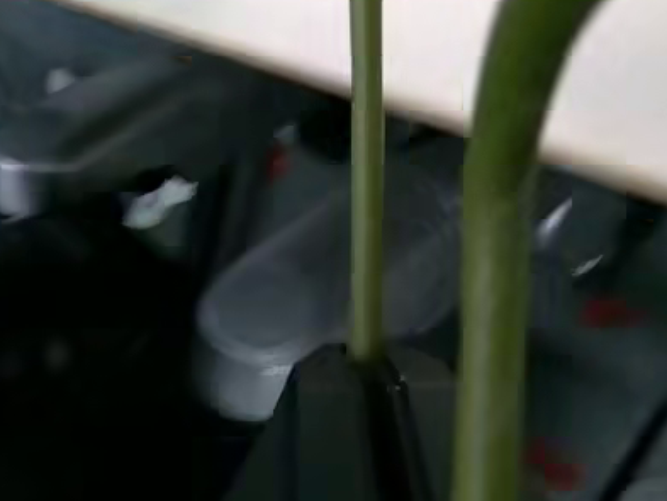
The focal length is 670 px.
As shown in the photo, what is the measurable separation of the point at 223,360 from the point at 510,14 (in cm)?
29.2

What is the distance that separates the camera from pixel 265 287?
1.144 ft

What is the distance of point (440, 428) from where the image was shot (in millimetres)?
68

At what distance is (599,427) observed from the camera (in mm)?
876

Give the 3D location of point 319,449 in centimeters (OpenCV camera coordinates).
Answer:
(-0.1, 2.0, 6.5)

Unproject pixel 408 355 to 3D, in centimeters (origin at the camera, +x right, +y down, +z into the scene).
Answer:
(0.9, 1.3, 8.1)

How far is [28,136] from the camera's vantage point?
470mm

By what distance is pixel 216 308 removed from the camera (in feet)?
1.109

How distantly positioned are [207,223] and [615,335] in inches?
21.29

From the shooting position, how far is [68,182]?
0.463 metres

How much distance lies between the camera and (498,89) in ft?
0.177

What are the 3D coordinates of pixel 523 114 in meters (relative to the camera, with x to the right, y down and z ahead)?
(0.015, -0.011, 0.054)

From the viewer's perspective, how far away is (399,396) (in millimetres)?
74

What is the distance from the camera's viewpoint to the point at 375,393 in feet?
0.257

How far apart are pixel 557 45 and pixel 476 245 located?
1.6 centimetres
